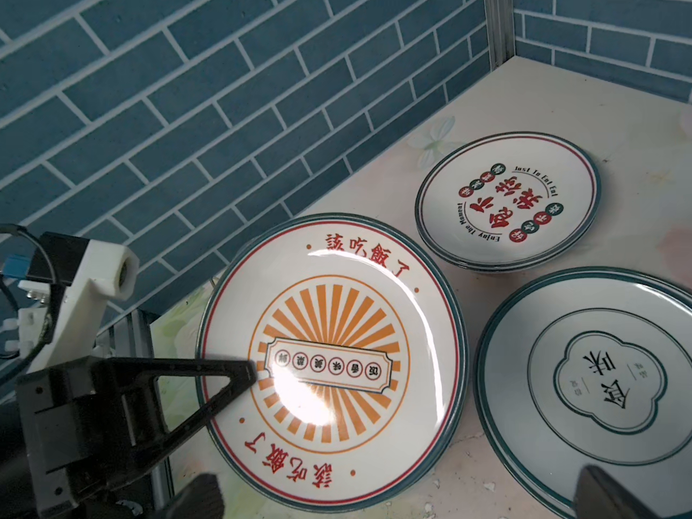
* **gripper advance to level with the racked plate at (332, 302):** 16.0 cm
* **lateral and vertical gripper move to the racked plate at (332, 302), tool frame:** 4.0 cm left, then 4.0 cm down
